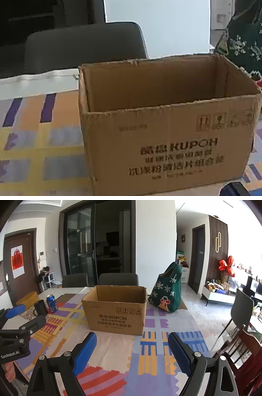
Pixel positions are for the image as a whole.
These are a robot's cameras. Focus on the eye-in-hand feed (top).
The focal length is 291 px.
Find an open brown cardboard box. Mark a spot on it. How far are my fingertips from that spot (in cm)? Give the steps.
Where the fingertips would meet: at (105, 179), depth ≈ 13.1 cm
Open brown cardboard box: at (171, 147), depth ≈ 35.1 cm
Ahead = object depth - fingertip depth = 35.1 - 13.1 = 22.0 cm
Right of the fingertips ≈ 8.1 cm
Down from the fingertips ≈ 1.9 cm
Distance = √(ahead² + right² + down²) = √(22.0² + 8.1² + 1.9²) = 23.5 cm
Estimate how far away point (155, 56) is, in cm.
163.0
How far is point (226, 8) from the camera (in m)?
3.39
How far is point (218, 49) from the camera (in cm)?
56.5
